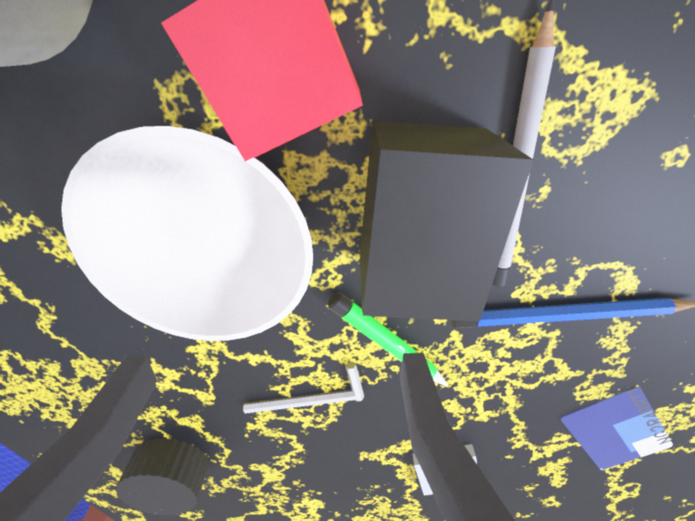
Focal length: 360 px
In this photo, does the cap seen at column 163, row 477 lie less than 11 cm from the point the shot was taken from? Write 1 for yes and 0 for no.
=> 0
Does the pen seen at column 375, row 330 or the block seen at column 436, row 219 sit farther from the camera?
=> The pen.
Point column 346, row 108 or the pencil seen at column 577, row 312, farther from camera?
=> The pencil seen at column 577, row 312.
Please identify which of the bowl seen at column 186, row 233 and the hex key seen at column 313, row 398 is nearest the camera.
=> The bowl.
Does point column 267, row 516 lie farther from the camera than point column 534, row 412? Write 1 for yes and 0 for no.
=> 1
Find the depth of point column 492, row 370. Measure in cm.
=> About 23.1 cm.
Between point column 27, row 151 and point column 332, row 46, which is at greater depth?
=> Point column 27, row 151.
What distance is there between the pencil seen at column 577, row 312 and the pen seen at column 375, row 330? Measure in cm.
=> About 11.0 cm.
